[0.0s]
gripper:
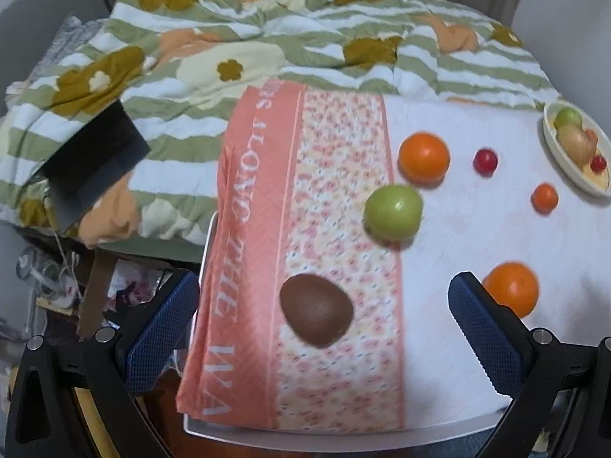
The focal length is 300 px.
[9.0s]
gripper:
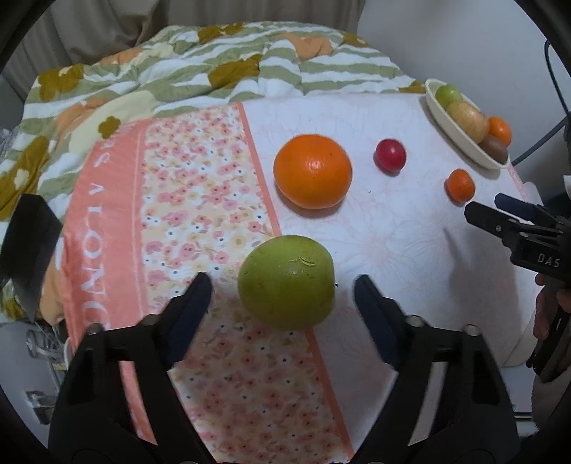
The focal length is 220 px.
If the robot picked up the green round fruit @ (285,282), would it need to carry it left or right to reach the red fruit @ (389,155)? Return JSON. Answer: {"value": "right"}
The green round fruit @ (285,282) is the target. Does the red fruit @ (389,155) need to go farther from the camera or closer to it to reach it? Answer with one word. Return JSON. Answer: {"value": "closer"}
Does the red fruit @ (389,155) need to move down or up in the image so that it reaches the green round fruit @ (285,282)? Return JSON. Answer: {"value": "down"}
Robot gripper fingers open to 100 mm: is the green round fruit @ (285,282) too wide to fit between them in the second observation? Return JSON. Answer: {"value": false}
